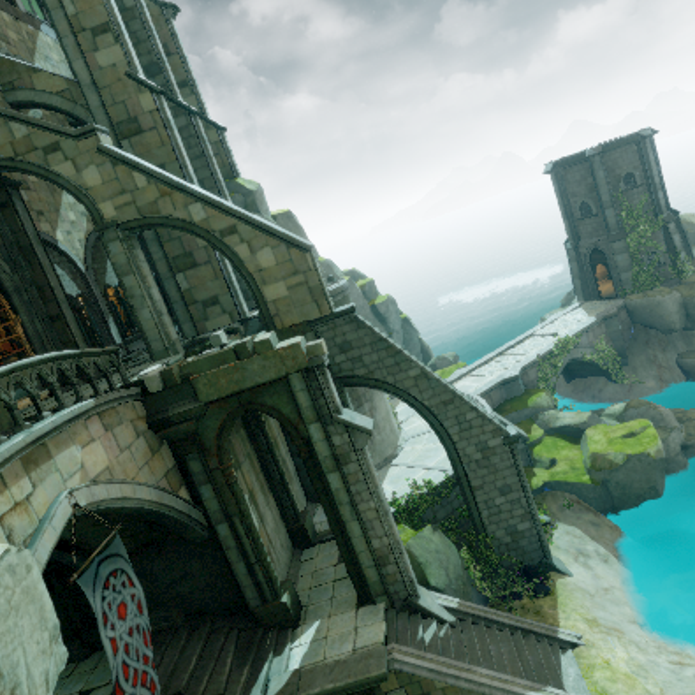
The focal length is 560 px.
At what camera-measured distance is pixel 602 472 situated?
23180mm

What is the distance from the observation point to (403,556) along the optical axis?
1603 cm

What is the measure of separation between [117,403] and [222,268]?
9760 mm

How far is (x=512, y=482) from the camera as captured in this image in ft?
63.6

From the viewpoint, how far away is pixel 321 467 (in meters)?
15.3

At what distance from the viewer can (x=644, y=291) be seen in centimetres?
3466

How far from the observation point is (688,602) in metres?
18.9

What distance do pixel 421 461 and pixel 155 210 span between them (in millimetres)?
14219

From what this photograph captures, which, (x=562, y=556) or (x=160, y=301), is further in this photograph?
(x=562, y=556)

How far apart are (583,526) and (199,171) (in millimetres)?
22615

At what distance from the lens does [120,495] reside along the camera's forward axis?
12.8 meters

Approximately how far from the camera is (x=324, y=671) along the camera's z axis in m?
14.4

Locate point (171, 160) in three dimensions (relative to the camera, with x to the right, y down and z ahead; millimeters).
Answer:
(-6710, -7206, 21720)

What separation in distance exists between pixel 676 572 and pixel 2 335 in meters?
27.5

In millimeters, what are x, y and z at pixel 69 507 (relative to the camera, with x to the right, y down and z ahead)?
(-5262, 3021, 11168)

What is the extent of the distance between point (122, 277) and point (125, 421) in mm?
6144

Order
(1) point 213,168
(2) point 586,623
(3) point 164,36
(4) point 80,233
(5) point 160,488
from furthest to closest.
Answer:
1. (3) point 164,36
2. (1) point 213,168
3. (4) point 80,233
4. (2) point 586,623
5. (5) point 160,488

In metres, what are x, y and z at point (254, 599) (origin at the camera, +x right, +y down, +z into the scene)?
(-2.57, 7.03, 16.30)

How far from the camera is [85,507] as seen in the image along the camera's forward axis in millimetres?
11737

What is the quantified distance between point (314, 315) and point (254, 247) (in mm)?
2907

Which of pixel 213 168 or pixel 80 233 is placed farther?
pixel 213 168

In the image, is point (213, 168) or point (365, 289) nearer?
point (213, 168)

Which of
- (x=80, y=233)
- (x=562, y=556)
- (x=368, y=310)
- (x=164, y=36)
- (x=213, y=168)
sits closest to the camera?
(x=562, y=556)
